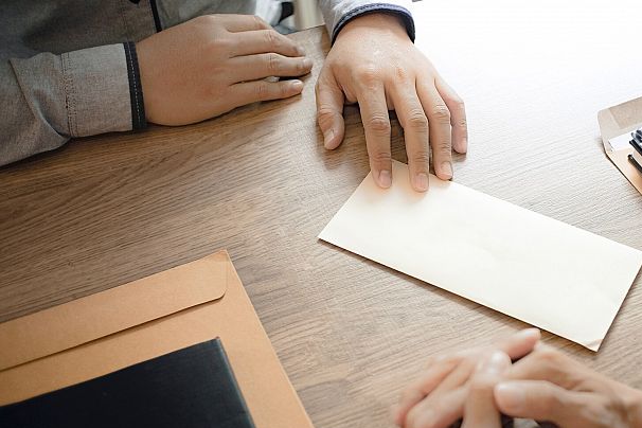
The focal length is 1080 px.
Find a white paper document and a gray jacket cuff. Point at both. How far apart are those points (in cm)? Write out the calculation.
White paper document: at (491, 254), depth ≈ 84.5 cm
Gray jacket cuff: at (103, 90), depth ≈ 89.6 cm
Difference across the image ≈ 34.7 cm
Depth difference = 89.6 - 84.5 = 5.1 cm
Total distance = sqrt(difference across the image^2 + depth difference^2) = sqrt(34.7^2 + 5.1^2) = 35.1 cm
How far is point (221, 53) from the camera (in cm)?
93.8
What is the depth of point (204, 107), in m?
0.922
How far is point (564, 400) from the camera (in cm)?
74.9
